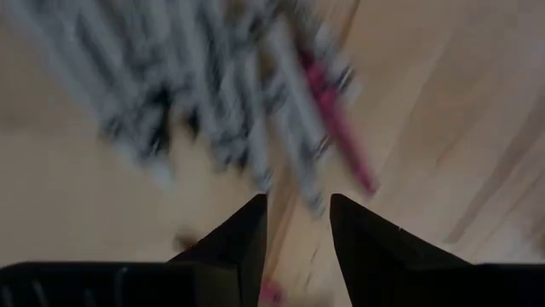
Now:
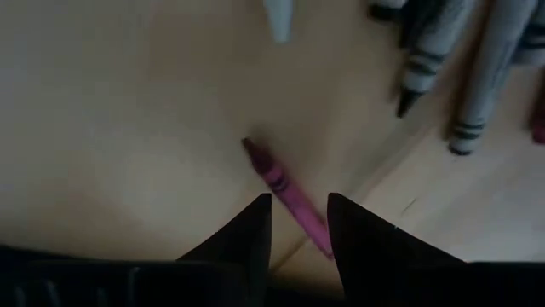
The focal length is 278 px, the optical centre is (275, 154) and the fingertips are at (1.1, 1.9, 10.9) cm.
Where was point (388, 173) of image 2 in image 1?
[285, 235]
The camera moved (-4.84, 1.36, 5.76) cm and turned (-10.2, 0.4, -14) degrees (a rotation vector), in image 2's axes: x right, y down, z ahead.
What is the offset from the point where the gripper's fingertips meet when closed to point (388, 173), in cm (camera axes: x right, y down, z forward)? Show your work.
Match in image 1: (285, 235)
Lens distortion: small
With the camera's turn undone = (285, 235) rotated by (10.2, -0.4, 14) degrees = (269, 184)
Parallax in x = 269 − 388 = -119 px
Pixels from centre = 269 − 275 = -6 px
Depth = (focal length × move right − pixels from centre × move ahead) ÷ parallax = (278 × (-4.84) − (-6) × 5.76) ÷ (-119) = (-1345.52 − (-34.56)) ÷ (-119) = -1310.96 ÷ (-119) = 11.0 cm
Right of the camera = (x − centre x) × depth ÷ focal length = (388 − 275) × 11.0 ÷ 278 = 4.5 cm
Down from the camera = (y − centre y) × depth ÷ focal length = (173 − 154) × 11.0 ÷ 278 = 0.8 cm
Offset = (right, down, depth) − fingertips = (4.5, 0.8, 11.0) − (1.1, 1.9, 10.9) = (3.4, -1.1, 0.1) cm
Between the fingers? maybe
